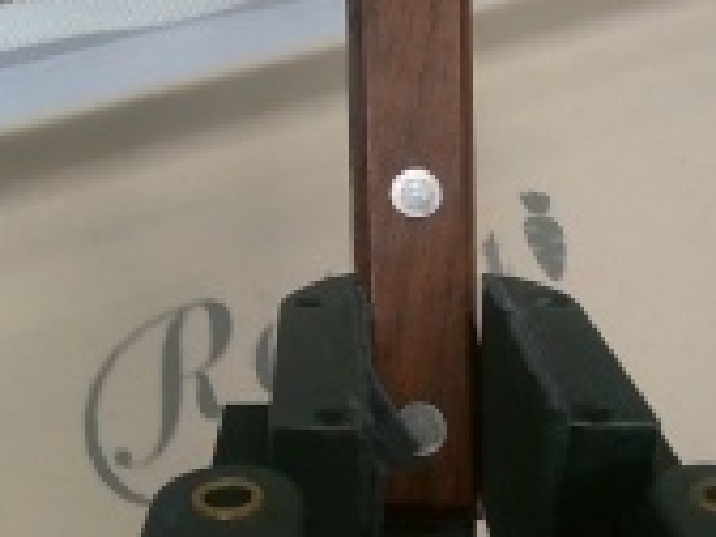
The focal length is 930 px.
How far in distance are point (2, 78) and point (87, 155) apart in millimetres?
28

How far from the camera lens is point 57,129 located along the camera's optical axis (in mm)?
155

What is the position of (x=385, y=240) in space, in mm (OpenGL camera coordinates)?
(3, 3, -95)

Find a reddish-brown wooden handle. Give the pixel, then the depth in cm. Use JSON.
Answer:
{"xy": [407, 108], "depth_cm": 9.7}

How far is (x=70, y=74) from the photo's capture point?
0.18 meters

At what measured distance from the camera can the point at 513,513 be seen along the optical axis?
0.289ft

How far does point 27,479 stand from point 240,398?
0.116ft

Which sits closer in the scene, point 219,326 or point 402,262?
point 402,262

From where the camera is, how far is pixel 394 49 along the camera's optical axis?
98 mm

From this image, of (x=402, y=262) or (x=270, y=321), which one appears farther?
(x=270, y=321)

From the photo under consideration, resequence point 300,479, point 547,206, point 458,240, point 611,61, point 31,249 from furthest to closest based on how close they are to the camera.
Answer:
point 611,61 → point 547,206 → point 31,249 → point 458,240 → point 300,479

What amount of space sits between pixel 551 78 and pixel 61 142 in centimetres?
10.8

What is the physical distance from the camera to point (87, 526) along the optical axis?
0.13 m

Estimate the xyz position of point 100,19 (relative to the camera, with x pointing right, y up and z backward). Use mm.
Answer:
(-51, 49, -187)

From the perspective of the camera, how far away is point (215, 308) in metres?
0.16

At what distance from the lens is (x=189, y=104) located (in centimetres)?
16.8

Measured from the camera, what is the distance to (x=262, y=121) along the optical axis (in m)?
0.18

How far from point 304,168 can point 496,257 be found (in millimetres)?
40
